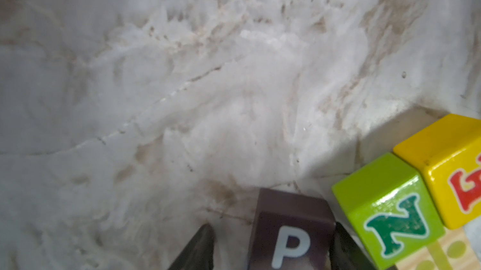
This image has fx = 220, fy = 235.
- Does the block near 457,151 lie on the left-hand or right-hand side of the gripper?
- right
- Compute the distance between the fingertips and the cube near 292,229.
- approx. 1.7 cm
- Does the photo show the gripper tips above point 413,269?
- yes
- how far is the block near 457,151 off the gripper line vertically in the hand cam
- up by 4.2 cm
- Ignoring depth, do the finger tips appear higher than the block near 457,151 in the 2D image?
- no
